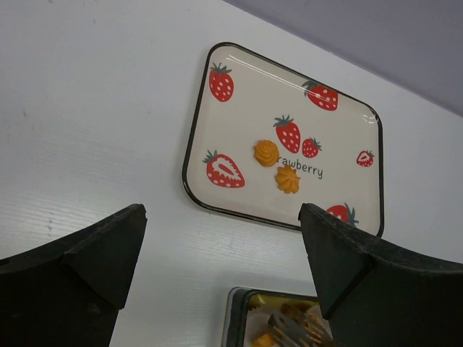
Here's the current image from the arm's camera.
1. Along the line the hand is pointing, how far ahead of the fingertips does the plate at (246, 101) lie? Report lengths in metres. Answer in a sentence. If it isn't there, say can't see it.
The gripper's remaining advance to be level with the plate at (246, 101) is 0.284 m.
